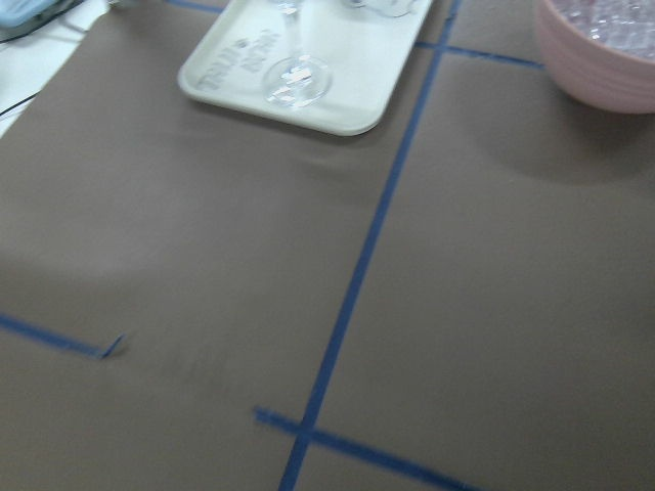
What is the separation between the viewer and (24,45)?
1.802ft

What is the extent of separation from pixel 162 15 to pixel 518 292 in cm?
49.4

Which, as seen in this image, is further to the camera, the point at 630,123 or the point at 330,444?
the point at 630,123

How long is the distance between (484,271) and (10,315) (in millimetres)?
377

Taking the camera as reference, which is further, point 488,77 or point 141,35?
point 141,35

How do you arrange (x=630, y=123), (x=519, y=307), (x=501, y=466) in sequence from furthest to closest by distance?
(x=630, y=123), (x=519, y=307), (x=501, y=466)

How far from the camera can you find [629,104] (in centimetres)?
39.2

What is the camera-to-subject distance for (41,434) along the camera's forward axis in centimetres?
32.7

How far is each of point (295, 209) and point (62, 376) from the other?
220 mm

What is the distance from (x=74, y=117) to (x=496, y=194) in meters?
0.417

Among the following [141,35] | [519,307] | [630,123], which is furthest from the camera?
[141,35]

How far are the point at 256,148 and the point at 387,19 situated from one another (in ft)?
0.733

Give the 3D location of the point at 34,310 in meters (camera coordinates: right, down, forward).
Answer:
(-0.232, 0.049, 0.376)

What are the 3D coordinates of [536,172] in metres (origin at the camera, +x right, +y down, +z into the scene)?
(0.185, -0.067, 0.423)

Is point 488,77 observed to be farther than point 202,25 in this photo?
No

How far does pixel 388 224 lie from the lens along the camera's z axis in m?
0.403

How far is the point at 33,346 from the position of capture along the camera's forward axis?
36.1 cm

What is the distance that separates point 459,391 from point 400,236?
0.130 m

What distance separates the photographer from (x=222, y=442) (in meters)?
0.322

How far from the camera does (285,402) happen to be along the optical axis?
335 mm

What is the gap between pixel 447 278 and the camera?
1.237ft

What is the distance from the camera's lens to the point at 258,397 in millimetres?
337

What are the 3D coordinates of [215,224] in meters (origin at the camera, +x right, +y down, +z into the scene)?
(-0.097, -0.021, 0.411)
